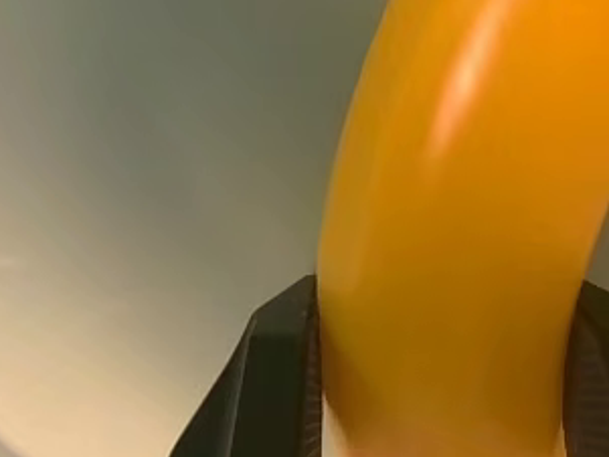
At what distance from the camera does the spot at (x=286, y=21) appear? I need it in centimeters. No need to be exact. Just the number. 12
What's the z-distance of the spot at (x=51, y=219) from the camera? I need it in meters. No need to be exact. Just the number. 0.14
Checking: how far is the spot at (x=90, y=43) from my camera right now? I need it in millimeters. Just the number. 126
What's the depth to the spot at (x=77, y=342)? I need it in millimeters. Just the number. 153
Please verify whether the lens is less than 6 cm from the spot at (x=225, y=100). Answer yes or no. No.
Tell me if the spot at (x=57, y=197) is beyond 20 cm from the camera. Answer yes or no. No.
